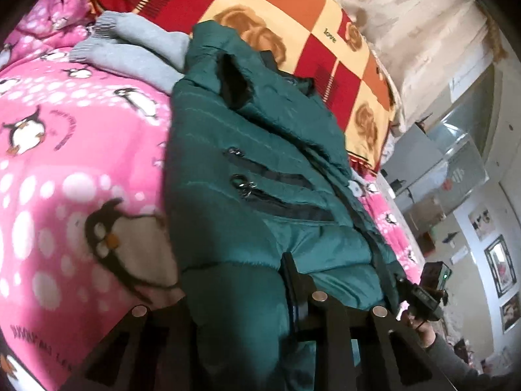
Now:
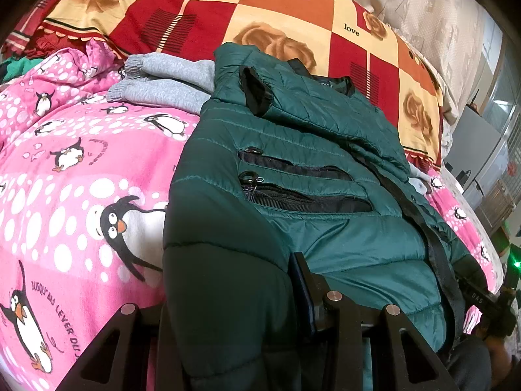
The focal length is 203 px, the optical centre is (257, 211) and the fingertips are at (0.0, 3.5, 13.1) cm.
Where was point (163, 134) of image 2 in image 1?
[137, 116]
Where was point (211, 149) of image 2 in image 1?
[205, 149]
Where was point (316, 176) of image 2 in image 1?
[288, 183]
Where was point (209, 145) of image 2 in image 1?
[201, 144]
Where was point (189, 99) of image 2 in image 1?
[158, 74]
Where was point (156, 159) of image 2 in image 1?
[134, 148]
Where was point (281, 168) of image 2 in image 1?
[260, 172]
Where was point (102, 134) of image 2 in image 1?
[66, 105]
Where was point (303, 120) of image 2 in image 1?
[274, 122]
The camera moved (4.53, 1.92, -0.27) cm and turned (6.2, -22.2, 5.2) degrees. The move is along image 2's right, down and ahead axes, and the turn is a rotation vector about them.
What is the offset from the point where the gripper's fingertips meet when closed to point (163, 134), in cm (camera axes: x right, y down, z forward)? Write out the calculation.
Match in image 1: (137, 116)
Lens distortion: too large to triangulate
Depth ~ 17.1 cm
Right of the camera ~ -9.2 cm
Down from the camera ~ -7.4 cm
Offset = (right, down, depth) - fingertips = (-9.2, -7.4, 17.1) - (0.0, 3.5, 13.1) = (-9.2, -10.9, 4.0) cm
Between the fingers? no
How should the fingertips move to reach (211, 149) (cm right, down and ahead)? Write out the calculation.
Match in image 1: (205, 149)
Lens distortion: small
Without the rotation = (205, 149) rotated by (-6.2, 22.2, -5.2) degrees = (281, 175)
Shift in x = 281 - 211 = 70 px
Pixels from centre = 281 - 257 = 24 px
Depth = (focal length * move right - pixels from centre * move ahead) / shift = (203 * 4.53 - 24 * (-0.27)) / 70 = (919.59 - (-6.48)) / 70 = 926.07 / 70 = 13.2 cm
Right of the camera ~ -3.2 cm
Down from the camera ~ -4.3 cm
Offset = (right, down, depth) - fingertips = (-3.2, -4.3, 13.2) - (0.0, 3.5, 13.1) = (-3.2, -7.8, 0.1) cm
Between the fingers? no
